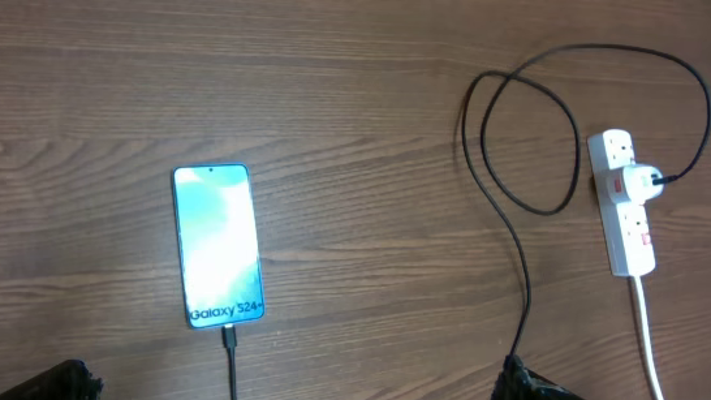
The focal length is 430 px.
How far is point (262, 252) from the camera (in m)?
0.437
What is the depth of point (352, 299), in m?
0.465
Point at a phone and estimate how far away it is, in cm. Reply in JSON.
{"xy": [212, 188], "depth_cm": 41.6}
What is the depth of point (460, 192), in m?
0.526
